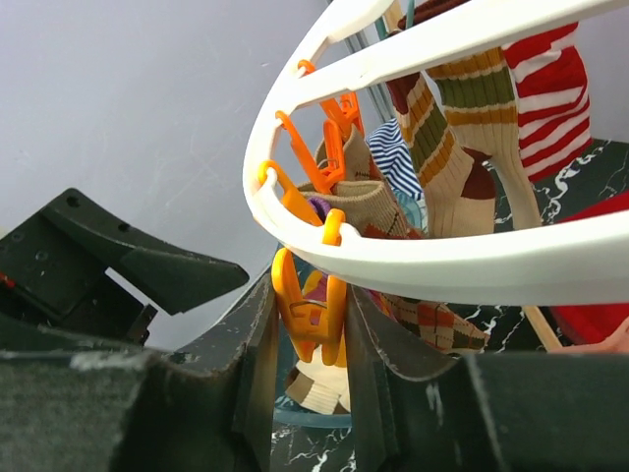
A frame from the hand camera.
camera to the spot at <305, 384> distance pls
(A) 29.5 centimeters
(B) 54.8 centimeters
(B) 54.8 centimeters
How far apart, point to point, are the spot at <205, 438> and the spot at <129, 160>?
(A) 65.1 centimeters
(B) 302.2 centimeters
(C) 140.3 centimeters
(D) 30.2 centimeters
(A) 65.1 centimeters
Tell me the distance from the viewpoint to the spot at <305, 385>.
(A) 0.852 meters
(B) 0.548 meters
(B) 0.548 meters
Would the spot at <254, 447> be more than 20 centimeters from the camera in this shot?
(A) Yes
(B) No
(B) No
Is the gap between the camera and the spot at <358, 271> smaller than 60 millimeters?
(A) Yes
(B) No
(B) No
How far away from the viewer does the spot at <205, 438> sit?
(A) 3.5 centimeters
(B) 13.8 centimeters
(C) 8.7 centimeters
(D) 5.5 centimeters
(D) 5.5 centimeters
